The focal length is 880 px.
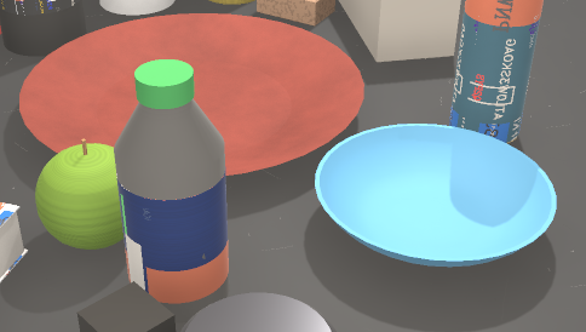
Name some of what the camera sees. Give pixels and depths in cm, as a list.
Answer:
- bottle (173, 193): 45.2 cm

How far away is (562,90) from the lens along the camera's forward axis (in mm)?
741

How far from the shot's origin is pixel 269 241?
0.566 metres

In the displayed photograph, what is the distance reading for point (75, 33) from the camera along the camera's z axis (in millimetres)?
790

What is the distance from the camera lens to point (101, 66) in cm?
74.3

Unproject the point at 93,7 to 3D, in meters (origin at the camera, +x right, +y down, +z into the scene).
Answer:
(-0.199, -0.158, 0.871)

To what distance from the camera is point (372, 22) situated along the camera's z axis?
0.779 meters

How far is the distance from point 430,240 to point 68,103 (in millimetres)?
309

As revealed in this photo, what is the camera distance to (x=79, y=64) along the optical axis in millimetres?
735

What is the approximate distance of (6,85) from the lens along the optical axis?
2.412 ft

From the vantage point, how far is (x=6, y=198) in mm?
601

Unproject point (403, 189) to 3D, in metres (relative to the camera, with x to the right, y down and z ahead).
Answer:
(0.077, 0.016, 0.610)
